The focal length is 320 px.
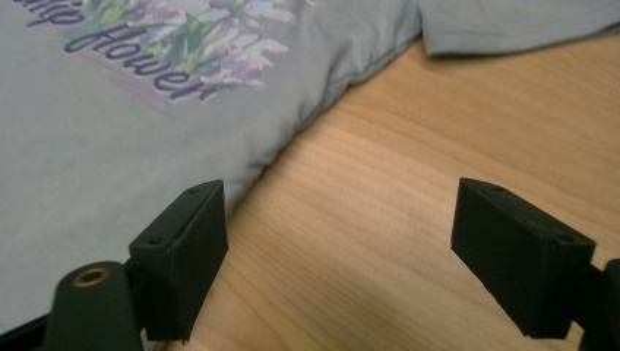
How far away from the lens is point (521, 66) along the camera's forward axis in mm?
192

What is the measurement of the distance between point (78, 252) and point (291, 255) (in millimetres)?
92

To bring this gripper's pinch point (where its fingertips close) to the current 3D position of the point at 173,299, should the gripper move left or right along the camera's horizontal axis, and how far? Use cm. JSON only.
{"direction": "left", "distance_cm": 3.7}

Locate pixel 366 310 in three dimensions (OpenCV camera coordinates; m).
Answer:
(0.022, 0.054, 0.125)

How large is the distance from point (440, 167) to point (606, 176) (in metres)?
0.08

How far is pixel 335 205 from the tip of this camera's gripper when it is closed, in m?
0.04

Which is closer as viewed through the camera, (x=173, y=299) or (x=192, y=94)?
(x=173, y=299)

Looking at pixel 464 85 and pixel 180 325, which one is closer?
pixel 180 325

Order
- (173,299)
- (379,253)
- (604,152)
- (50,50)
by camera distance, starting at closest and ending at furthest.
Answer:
(173,299)
(379,253)
(604,152)
(50,50)

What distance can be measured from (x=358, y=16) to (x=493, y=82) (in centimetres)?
9.6

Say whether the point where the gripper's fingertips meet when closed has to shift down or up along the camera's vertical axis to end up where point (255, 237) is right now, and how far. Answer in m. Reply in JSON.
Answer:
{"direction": "down", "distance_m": 0.021}

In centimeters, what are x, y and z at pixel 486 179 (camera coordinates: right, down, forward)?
(8.6, 0.2, 15.4)

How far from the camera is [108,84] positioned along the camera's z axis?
18.3 cm

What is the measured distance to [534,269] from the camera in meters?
0.07

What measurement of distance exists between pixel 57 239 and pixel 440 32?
227 mm

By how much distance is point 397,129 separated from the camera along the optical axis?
0.17 m

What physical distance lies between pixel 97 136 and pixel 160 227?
0.13 m

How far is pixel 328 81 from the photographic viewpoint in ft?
0.61

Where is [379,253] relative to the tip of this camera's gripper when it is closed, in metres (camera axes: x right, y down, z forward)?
(0.021, 0.027, 0.024)

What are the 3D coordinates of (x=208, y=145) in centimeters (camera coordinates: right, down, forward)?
(-5.1, -1.5, 16.2)

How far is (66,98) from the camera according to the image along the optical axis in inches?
6.99

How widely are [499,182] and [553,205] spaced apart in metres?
0.03

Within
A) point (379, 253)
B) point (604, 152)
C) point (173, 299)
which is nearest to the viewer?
point (173, 299)

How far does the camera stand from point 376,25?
209 millimetres

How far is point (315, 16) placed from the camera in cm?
21.4

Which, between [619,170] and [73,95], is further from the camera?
[73,95]

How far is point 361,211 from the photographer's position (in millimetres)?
146
